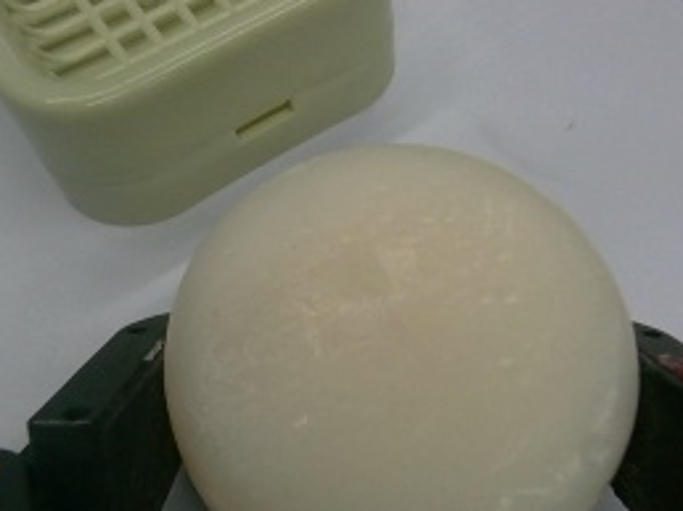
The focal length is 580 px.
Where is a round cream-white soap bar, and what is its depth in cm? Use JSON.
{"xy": [401, 361], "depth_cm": 6.9}
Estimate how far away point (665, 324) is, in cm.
11.1
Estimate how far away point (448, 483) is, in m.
0.065
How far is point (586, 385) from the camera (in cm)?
6.9
